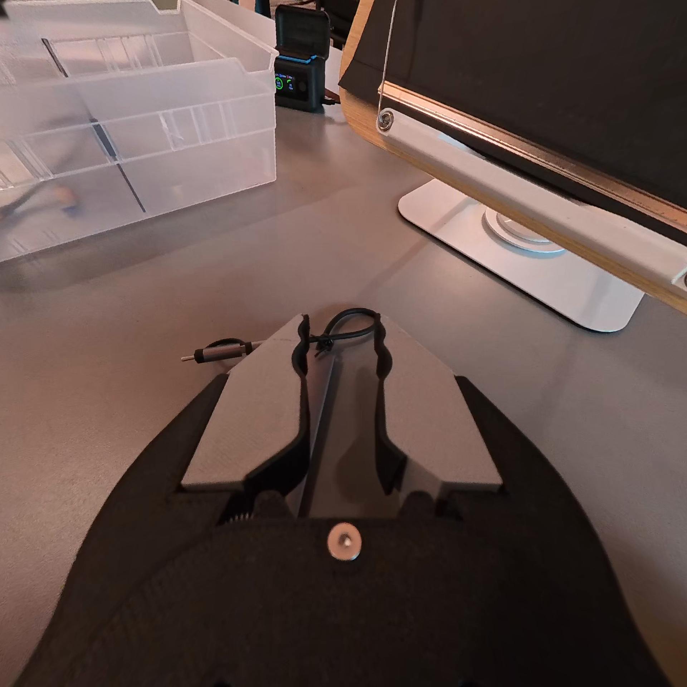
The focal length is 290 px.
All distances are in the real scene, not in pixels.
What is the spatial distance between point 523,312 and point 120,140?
1.103 feet

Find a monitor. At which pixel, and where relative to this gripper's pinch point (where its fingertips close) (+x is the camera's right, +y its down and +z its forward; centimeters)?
(539, 93), offset (10.8, -12.3, 0.5)

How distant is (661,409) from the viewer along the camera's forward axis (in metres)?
0.19

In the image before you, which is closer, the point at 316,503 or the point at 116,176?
the point at 316,503

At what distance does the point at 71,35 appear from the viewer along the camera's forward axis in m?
0.28

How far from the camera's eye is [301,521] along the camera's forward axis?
0.172 feet

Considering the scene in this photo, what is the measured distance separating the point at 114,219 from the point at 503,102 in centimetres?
30.5

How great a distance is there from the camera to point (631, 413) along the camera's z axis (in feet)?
0.62

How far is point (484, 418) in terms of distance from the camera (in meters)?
0.08

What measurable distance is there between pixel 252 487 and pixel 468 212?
32.7 centimetres

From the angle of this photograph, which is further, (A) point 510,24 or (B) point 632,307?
(B) point 632,307

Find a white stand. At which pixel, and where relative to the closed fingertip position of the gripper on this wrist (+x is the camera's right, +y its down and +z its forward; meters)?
(539, 275), offset (0.172, -0.045, 0.100)

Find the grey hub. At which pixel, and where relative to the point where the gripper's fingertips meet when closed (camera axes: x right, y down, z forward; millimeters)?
[225,352], offset (-72, 20, 24)

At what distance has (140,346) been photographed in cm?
19.4

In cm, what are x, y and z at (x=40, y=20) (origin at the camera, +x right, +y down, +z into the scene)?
(-28.5, -30.4, 27.1)

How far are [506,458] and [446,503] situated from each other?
18 millimetres

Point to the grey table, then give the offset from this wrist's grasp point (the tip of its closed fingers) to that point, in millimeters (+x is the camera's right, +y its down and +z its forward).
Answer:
[149,353], offset (-129, 21, 39)

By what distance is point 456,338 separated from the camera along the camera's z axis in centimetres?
21.5

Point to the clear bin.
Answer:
(186, 156)

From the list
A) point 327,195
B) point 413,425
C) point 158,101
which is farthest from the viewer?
point 327,195

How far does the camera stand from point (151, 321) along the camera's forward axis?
8.10 inches

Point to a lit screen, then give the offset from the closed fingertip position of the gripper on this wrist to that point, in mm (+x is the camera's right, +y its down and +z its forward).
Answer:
(299, 79), offset (-59, -339, 234)

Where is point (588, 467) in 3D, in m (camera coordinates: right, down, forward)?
(0.145, 0.073, 0.170)
